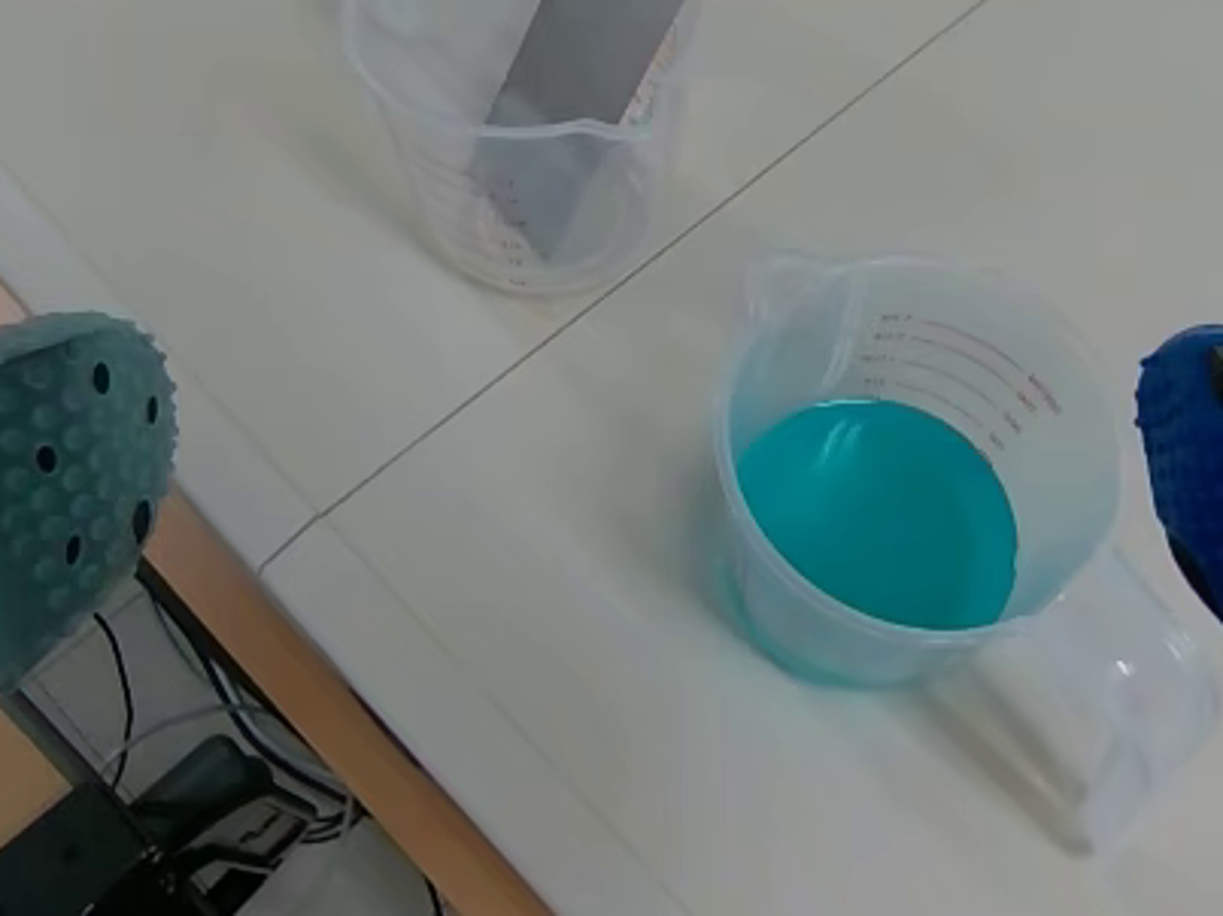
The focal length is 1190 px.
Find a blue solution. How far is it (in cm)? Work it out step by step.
Location: (881, 505)
Edge pixels: (756, 444), (1014, 573)
Apparent size = √((1014 − 756)² + (573 − 444)²) = 288 px
Physical size ≈ 7.7 cm
Distance = focal length × physical size / apparent size = 1190 × 7.7 / 288 = 31.8 cm
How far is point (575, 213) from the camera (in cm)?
33.4
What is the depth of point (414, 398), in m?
0.347
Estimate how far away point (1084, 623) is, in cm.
30.4
